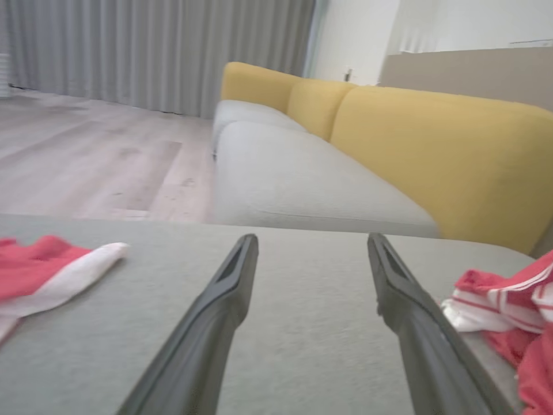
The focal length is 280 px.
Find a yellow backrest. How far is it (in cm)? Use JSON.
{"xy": [478, 154], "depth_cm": 72.4}
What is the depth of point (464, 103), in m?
0.83
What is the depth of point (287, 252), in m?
0.36
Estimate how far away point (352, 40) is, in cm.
218.6
